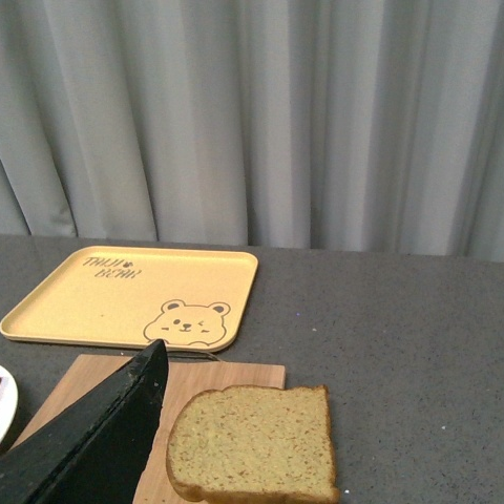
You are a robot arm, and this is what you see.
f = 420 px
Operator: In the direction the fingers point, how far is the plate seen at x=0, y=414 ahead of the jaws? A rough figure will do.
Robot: 0.19 m.
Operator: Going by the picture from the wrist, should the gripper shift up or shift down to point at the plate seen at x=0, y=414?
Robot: Down.
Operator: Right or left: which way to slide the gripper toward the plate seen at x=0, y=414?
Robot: Left.
